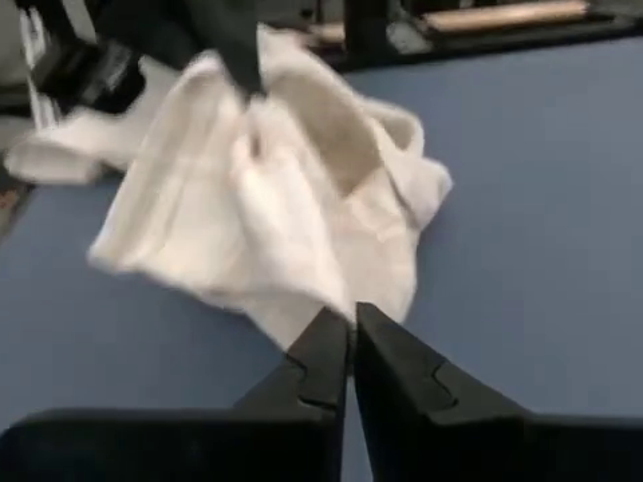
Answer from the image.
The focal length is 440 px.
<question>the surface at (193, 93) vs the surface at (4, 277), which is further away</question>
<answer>surface at (4, 277)</answer>
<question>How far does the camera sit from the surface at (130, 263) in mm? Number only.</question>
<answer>167</answer>
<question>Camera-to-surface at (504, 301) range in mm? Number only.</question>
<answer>275</answer>
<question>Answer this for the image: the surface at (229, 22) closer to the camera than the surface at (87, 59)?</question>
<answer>Yes</answer>
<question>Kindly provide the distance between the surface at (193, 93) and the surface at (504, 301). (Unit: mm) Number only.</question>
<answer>217</answer>
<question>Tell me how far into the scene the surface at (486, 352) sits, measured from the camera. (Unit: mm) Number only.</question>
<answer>250</answer>
